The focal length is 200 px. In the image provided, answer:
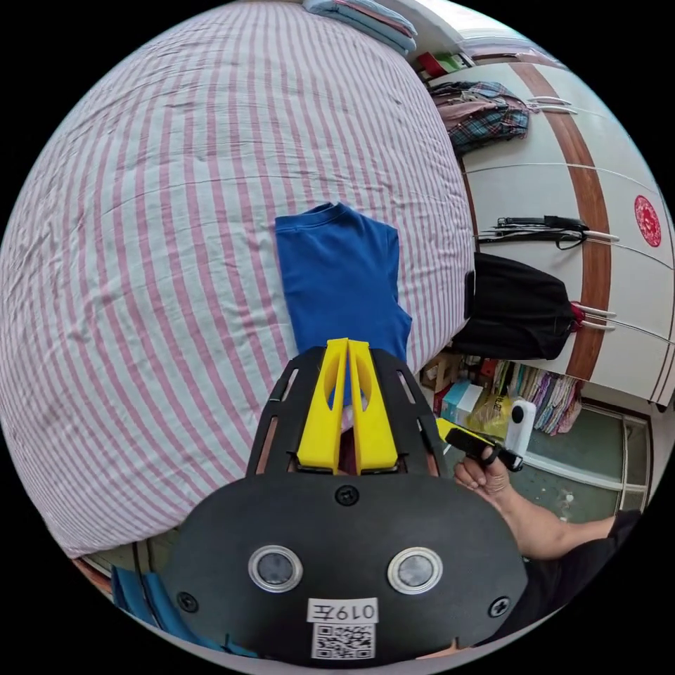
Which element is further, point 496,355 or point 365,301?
point 496,355

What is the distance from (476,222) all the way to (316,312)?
1.64m

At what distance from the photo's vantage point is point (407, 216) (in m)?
0.45

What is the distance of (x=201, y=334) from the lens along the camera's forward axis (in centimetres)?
24.2

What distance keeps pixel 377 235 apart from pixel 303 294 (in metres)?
0.21

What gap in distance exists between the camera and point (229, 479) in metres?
0.29

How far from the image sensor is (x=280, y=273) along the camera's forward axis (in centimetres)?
30.1

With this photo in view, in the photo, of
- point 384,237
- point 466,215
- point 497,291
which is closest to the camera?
point 384,237

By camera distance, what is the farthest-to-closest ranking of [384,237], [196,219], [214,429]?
[384,237]
[214,429]
[196,219]

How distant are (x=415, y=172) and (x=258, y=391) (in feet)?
2.35

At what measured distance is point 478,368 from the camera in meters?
1.90

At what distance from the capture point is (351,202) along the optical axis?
34.7cm

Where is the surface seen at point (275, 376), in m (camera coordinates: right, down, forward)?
(-0.113, 0.058, 0.327)

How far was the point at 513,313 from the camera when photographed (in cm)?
108.5

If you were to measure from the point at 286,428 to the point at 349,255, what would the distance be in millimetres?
339

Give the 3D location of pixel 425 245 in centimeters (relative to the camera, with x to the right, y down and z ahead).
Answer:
(25.3, -29.1, 51.5)

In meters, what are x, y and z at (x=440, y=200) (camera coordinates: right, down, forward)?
(0.348, -0.496, 0.530)

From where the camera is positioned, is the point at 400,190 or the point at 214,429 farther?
the point at 400,190

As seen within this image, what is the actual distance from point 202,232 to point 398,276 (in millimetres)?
431

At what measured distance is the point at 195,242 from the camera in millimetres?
208

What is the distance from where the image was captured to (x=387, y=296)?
42.0 centimetres

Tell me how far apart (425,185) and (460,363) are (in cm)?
204.8
